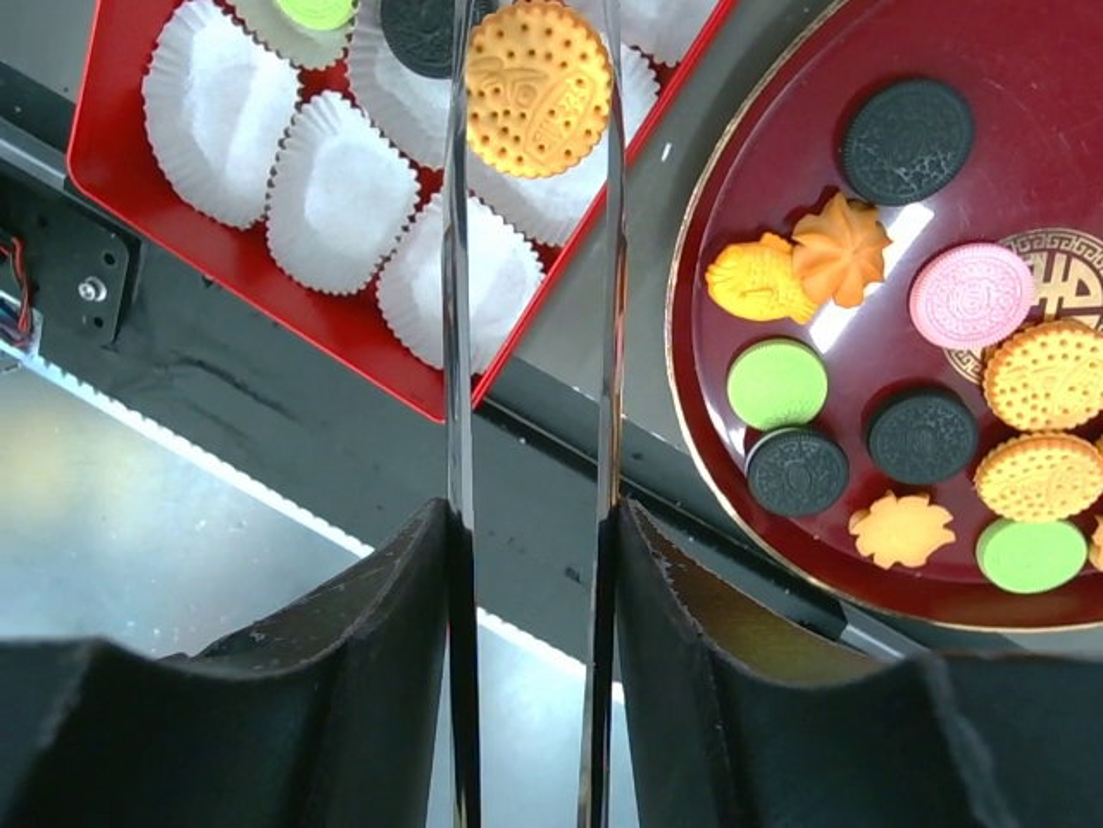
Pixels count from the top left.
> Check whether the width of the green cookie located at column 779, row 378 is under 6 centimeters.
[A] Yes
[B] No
A
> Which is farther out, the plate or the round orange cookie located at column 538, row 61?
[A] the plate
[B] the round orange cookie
A
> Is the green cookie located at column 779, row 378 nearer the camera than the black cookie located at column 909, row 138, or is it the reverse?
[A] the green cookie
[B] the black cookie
B
